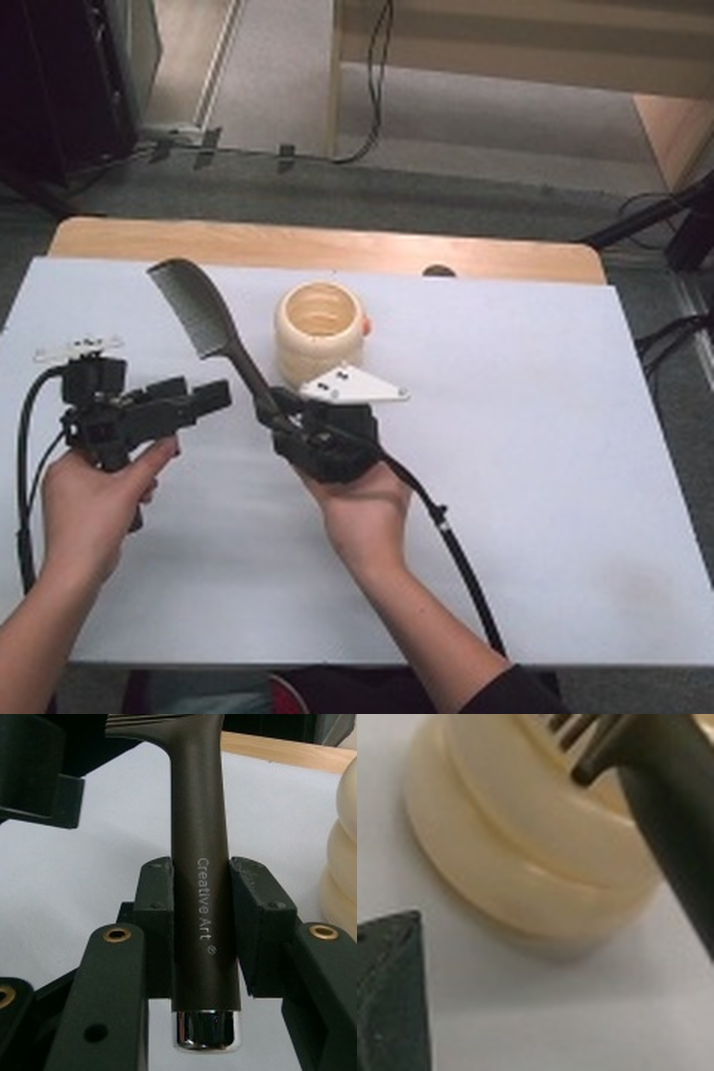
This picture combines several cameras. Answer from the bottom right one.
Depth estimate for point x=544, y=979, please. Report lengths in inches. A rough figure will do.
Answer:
11 in
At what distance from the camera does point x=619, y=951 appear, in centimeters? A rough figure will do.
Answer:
30 cm
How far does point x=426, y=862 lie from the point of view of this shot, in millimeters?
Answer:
273 mm
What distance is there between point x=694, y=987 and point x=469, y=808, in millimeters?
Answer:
122 mm
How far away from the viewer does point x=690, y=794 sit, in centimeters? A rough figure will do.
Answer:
13 cm
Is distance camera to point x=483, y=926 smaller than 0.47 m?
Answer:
yes
